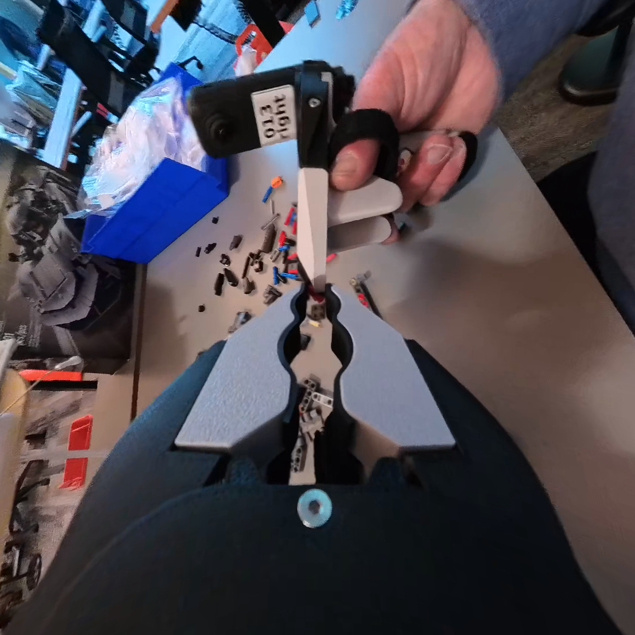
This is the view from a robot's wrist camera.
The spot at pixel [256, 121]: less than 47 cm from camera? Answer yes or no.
yes
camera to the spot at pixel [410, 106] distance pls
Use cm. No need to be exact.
approximately 16 cm
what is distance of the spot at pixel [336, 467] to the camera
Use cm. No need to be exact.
approximately 22 cm
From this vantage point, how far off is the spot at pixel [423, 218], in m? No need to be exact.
approximately 0.24 m
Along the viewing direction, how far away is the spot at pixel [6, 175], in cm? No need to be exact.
approximately 46 cm
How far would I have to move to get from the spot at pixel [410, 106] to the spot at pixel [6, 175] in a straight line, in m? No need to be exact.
approximately 0.66 m
